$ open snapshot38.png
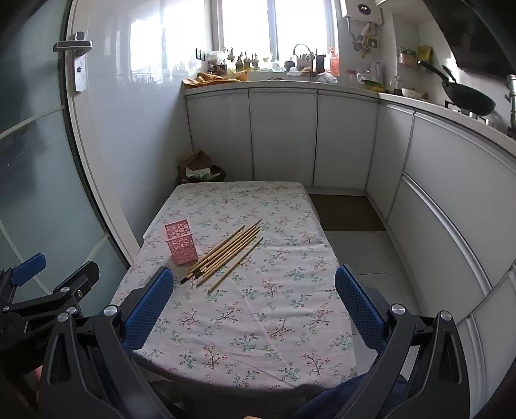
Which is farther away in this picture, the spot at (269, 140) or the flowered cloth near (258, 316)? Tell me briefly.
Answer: The spot at (269, 140), by depth.
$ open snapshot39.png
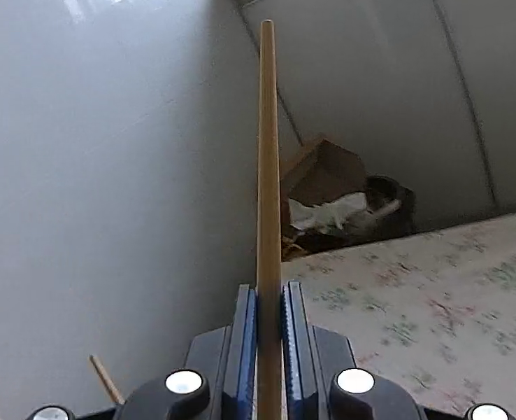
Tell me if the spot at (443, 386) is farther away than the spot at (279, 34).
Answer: No.
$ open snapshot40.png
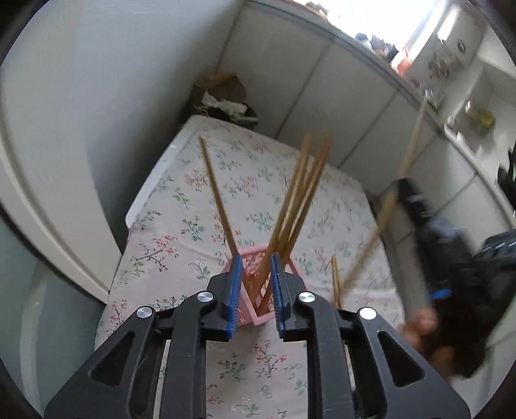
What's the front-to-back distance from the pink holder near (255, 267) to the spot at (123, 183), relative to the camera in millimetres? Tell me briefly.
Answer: Close to 177 millimetres.
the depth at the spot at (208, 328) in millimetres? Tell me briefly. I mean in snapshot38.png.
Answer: Maybe 369 millimetres.
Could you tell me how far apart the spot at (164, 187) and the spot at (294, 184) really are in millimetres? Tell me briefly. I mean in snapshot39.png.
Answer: About 283 millimetres apart.
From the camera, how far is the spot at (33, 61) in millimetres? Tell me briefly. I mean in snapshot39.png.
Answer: Somewhere near 460 millimetres.
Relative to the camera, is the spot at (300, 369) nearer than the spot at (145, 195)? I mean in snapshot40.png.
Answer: Yes.
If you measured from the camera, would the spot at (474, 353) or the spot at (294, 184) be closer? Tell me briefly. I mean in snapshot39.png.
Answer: The spot at (474, 353) is closer.
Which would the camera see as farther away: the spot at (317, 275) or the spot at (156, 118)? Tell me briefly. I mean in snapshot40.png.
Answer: The spot at (156, 118), by depth.
